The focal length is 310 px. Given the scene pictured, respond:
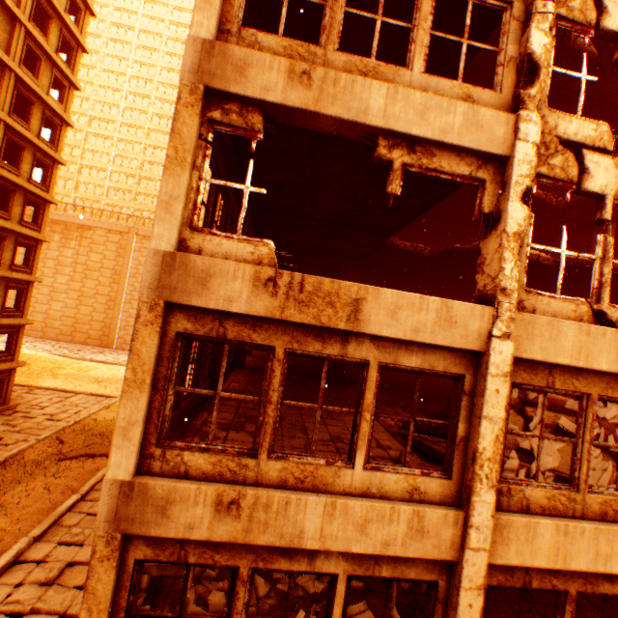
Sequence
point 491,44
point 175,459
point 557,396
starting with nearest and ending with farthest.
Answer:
point 175,459
point 491,44
point 557,396

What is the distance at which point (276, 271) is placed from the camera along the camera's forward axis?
4.27 meters

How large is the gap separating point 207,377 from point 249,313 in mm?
5032

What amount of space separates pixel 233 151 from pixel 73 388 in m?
32.4

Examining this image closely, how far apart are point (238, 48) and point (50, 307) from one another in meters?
55.3

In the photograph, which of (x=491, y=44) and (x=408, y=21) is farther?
(x=491, y=44)

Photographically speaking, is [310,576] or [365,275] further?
[365,275]

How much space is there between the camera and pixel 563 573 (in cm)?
473

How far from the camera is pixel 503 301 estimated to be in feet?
15.1

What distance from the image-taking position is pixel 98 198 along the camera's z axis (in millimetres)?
55250

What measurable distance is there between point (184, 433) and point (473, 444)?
4.93m

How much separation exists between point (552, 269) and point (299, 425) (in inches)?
409

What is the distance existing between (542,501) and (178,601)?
6.51 metres

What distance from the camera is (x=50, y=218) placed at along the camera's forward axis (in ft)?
149

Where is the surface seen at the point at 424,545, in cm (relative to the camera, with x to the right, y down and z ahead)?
(163, 334, 437)

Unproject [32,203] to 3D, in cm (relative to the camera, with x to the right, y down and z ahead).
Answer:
(-2017, -771, 2253)

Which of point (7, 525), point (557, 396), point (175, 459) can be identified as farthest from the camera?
point (557, 396)

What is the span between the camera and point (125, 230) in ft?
153

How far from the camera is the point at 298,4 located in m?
6.16

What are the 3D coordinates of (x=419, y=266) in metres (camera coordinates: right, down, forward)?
(4.85, -1.88, 13.55)

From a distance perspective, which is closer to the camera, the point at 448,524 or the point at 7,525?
the point at 448,524

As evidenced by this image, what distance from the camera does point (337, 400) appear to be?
34.7 feet

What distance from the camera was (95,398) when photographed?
27094 mm
